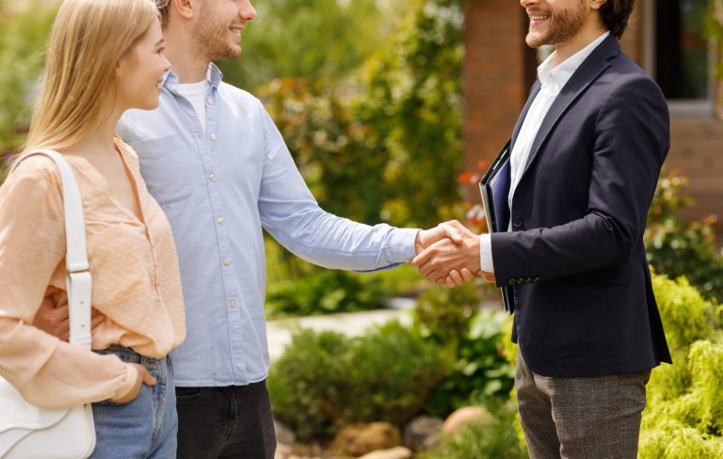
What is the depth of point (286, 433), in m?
5.55
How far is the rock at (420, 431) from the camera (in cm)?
544.5
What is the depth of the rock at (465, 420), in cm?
511.3
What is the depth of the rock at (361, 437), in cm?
533.6
